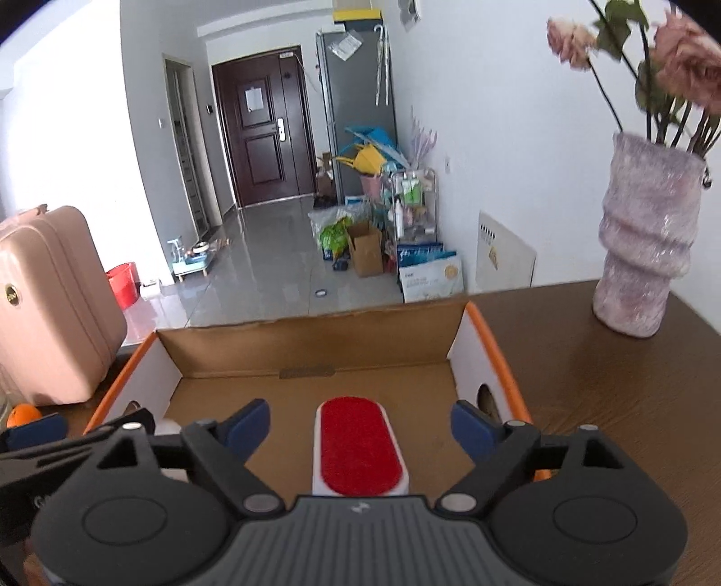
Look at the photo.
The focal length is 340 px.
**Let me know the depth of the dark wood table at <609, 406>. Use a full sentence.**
The camera sees the dark wood table at <609, 406> at a depth of 0.25 m.

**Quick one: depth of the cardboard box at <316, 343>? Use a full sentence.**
The cardboard box at <316, 343> lies at roughly 0.32 m from the camera.

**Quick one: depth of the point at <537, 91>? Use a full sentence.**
From the viewpoint of this photo, the point at <537, 91> is 0.66 m away.

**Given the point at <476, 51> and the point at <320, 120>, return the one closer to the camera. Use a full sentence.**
Of the point at <476, 51> and the point at <320, 120>, the lower depth value goes to the point at <476, 51>.

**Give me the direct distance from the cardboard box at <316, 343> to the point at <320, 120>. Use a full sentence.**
The Euclidean distance from the cardboard box at <316, 343> to the point at <320, 120> measures 4.30 m.

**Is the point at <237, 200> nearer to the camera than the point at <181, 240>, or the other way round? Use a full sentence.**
Comparing how far the point at <181, 240> and the point at <237, 200> are from the camera, the nearer is the point at <181, 240>.

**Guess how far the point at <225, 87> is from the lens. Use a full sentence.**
The estimated depth of the point at <225, 87> from the camera is 3.22 m.

